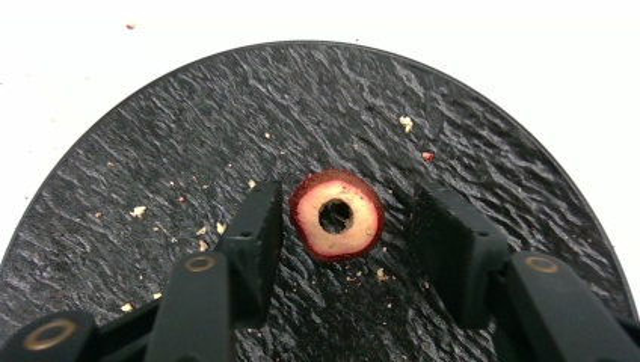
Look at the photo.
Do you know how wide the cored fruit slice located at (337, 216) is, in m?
0.027 m
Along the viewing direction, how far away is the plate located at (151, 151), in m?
0.123 m
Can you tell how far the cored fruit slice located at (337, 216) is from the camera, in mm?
105 mm
